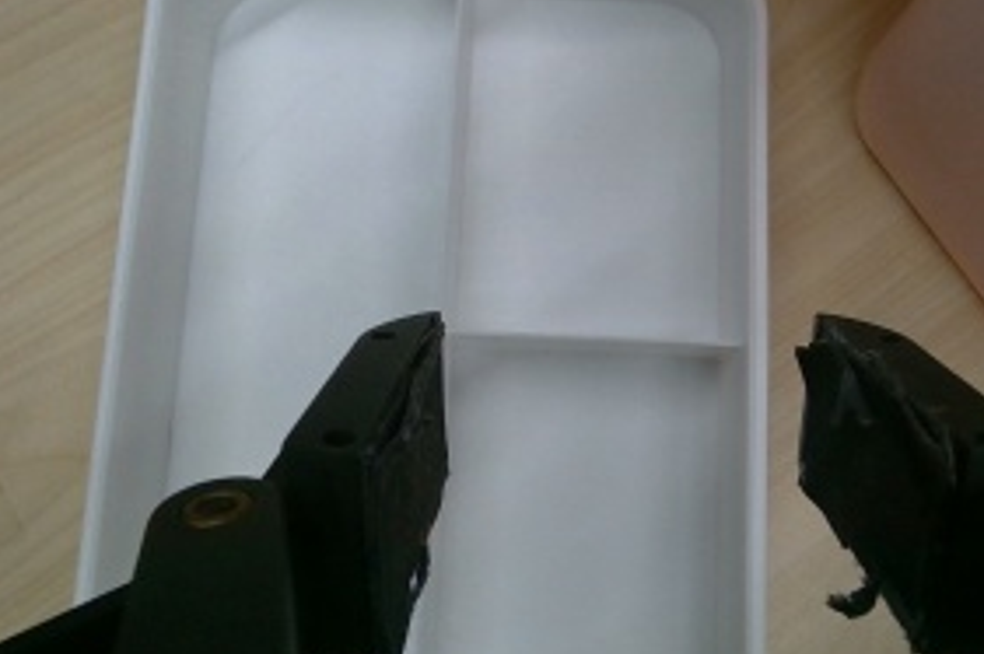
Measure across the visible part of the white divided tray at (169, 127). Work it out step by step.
Actual size ~ 15.8 cm
Edge pixels: (106, 335), (765, 335)
Size in the image = 765 - 106 = 659 px
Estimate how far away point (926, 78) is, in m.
0.178
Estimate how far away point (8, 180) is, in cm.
21.2
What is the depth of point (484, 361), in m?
0.207
